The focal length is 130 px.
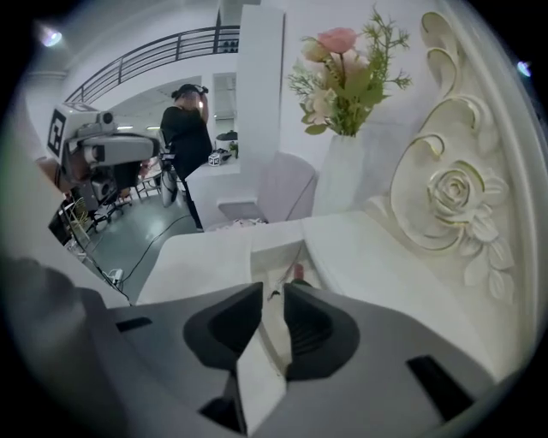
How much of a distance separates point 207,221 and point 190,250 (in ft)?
2.517

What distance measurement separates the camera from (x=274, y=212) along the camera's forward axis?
23.99 inches

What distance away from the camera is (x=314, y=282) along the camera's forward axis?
18.0 cm

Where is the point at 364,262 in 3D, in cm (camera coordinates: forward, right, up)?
(12.3, 9.8, -4.7)

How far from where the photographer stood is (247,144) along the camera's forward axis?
701mm

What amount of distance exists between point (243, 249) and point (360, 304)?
22.6 cm

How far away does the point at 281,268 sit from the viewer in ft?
0.641

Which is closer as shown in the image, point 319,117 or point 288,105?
point 319,117

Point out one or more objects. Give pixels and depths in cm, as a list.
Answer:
- vanity drawer [267, 247]: 16.9 cm

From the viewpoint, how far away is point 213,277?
19.9 centimetres

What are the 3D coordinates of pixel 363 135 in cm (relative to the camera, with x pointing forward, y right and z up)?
(20.3, 17.7, 17.0)

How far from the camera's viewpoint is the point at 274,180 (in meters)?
0.656

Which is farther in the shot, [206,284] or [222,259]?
[222,259]

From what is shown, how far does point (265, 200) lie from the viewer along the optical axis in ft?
2.478

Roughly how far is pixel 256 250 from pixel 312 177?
0.989ft

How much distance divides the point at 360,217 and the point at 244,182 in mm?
763

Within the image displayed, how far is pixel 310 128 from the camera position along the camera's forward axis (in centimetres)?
18.3

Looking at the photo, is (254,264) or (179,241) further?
(179,241)
